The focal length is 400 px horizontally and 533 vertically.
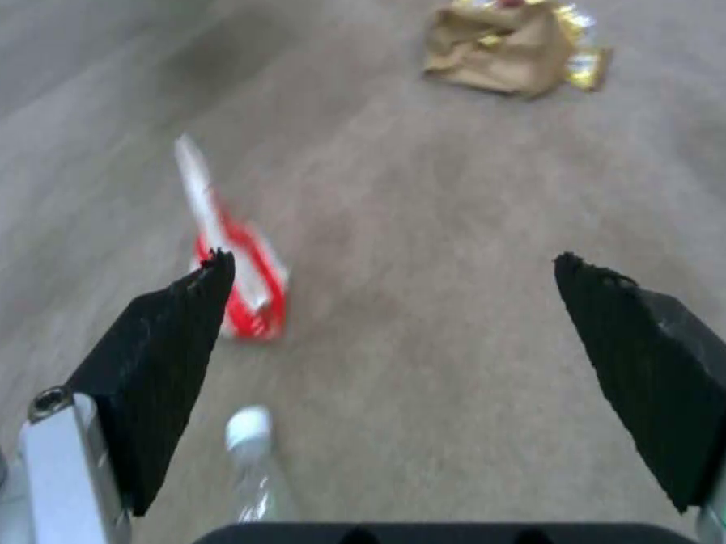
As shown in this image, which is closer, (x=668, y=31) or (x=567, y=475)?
(x=567, y=475)

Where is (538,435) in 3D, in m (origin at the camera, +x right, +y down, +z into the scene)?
(0.140, 0.098, 0.313)

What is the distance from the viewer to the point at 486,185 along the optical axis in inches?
16.47

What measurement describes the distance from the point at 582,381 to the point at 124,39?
2.106ft

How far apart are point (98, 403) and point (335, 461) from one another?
25.9cm

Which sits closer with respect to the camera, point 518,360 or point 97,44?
point 518,360

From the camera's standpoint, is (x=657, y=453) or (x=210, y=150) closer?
(x=657, y=453)

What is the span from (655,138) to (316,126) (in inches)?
15.12

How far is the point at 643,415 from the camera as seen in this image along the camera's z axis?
3.53 inches

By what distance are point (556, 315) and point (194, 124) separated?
1.398 ft

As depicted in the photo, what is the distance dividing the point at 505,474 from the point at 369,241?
0.20m

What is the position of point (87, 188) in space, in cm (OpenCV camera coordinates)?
(-30.6, -7.0, 43.5)

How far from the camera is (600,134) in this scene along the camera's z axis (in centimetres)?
44.3

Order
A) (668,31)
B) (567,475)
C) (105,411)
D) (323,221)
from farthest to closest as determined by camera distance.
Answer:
(668,31)
(323,221)
(567,475)
(105,411)

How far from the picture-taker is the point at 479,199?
411mm

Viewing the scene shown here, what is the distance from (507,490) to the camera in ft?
0.98

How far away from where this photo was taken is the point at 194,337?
0.10 meters

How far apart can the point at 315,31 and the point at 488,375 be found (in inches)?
16.29

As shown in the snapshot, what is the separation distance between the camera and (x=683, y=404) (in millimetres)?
79

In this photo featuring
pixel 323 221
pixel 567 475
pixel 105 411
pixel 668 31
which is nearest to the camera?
pixel 105 411

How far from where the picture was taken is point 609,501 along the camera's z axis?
292 mm

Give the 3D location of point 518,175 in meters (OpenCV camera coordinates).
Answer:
(0.167, -0.078, 0.423)

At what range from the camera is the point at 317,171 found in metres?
0.43
